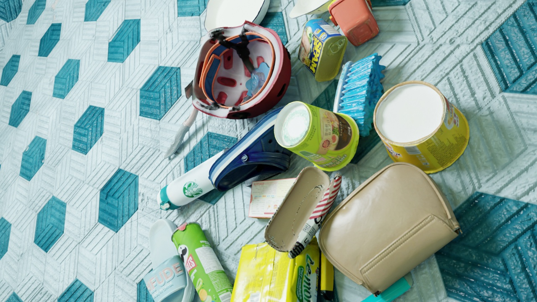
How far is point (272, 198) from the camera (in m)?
0.744
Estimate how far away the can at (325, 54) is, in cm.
78.8
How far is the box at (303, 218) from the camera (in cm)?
65.3
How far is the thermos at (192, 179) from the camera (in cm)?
89.3
